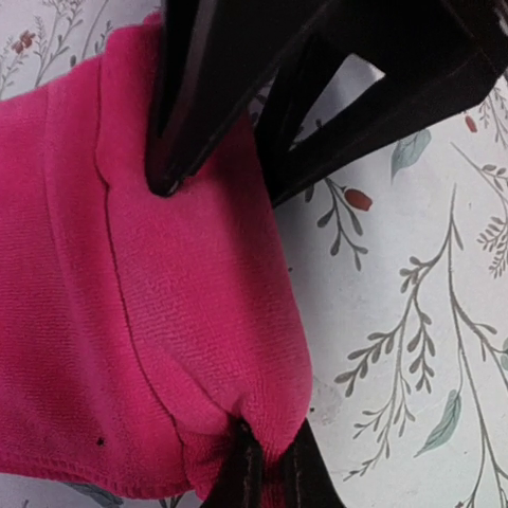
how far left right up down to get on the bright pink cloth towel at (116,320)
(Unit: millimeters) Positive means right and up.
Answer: [-43, 29]
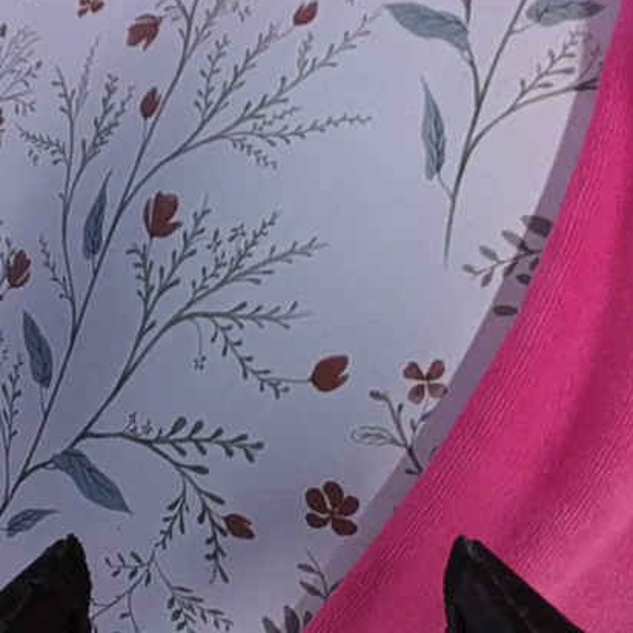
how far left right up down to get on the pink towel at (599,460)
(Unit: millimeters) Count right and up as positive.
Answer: [78, 11]
